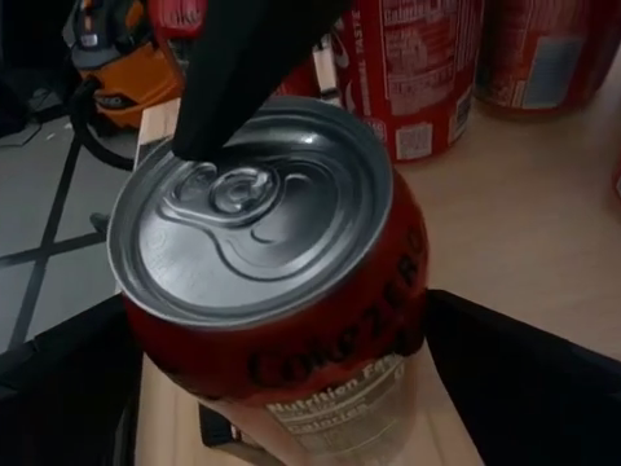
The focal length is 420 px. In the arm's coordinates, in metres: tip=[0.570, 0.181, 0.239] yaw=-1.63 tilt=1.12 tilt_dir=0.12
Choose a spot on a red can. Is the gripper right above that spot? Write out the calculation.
Red can: pixel (550, 38)
Going straight down, the gripper lands at: (291, 309)
Gap right in the image ≈ 0.118 m
Gap up in the image ≈ 0.125 m
Image right, in the arm's axes = (cos(yaw), sin(yaw)) = (cos(-1.63), sin(-1.63)) = (-0.059, -0.998)
Image up, in the arm's axes = (-sin(yaw), cos(yaw)) = (0.998, -0.059)
Move = gap right * image right + gap up * image up = 0.118 * (-0.059, -0.998) + 0.125 * (0.998, -0.059) = (0.118, -0.125) m
New position = tip + move = (0.570, 0.181) + (0.118, -0.125) = (0.688, 0.056) m
Length of the move = sqrt(0.118^2 + (-0.125)^2) = 0.172 m
Lined up (within 0.02 m)? 0.172 >= 0.02, so no
